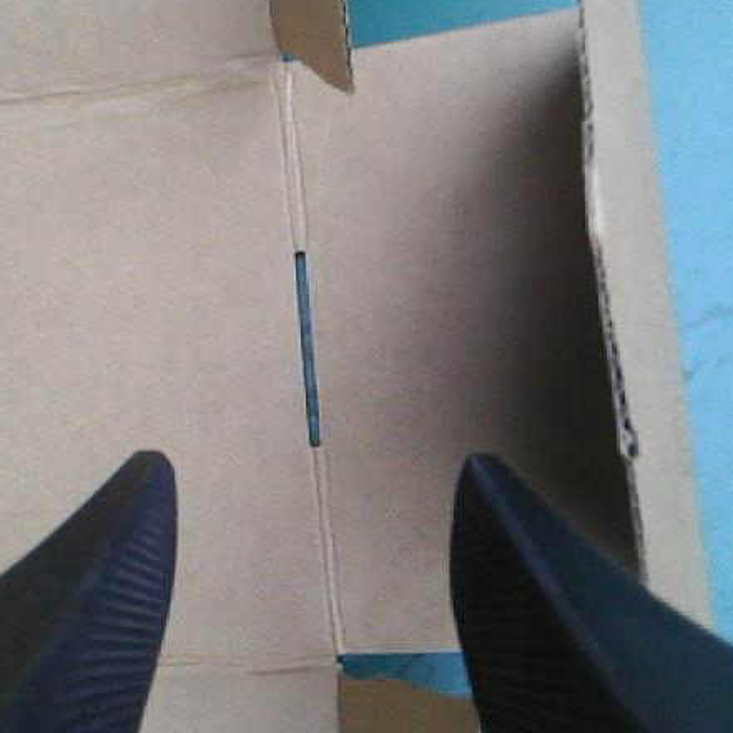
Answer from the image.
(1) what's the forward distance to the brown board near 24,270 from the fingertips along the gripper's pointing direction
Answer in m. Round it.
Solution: Approx. 0.15 meters.
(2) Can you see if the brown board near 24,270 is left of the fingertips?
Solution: Yes.
